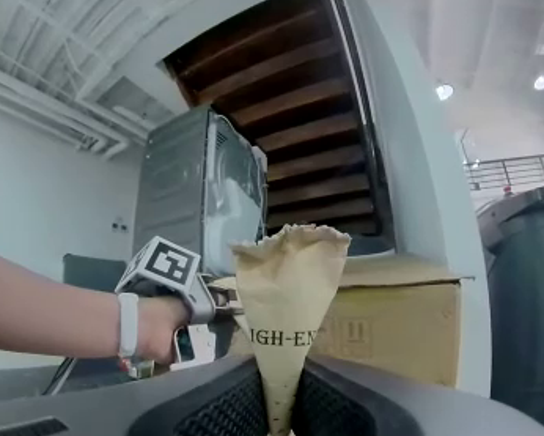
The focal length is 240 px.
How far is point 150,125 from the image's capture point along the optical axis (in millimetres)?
2053

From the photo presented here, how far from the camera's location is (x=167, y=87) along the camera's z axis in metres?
1.673

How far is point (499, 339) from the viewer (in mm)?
500

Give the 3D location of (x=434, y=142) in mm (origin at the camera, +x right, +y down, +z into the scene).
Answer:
(444, -216, 560)

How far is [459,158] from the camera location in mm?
517

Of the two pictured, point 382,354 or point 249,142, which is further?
point 249,142

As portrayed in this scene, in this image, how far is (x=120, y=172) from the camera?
247.1 centimetres

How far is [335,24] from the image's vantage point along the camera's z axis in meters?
1.201

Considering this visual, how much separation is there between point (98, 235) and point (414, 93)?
107.45 inches

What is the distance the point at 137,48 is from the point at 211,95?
626mm

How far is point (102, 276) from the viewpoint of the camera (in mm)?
1962

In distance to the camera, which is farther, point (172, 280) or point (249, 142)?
point (249, 142)

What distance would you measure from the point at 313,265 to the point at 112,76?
7.074 feet

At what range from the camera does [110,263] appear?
2074mm

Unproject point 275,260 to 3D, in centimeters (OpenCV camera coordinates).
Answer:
(0.1, 1.5, 8.4)

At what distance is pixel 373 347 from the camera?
32.1 cm

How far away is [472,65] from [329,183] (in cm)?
336.9

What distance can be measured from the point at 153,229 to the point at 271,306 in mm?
1107

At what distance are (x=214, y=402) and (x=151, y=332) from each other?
221mm

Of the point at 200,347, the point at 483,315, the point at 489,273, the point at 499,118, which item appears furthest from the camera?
the point at 499,118

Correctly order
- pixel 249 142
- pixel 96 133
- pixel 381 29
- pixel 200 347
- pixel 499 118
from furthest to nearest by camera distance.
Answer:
1. pixel 499 118
2. pixel 96 133
3. pixel 249 142
4. pixel 381 29
5. pixel 200 347

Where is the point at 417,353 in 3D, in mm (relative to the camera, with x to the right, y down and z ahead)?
(219, 204, 290)

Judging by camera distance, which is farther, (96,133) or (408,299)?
(96,133)
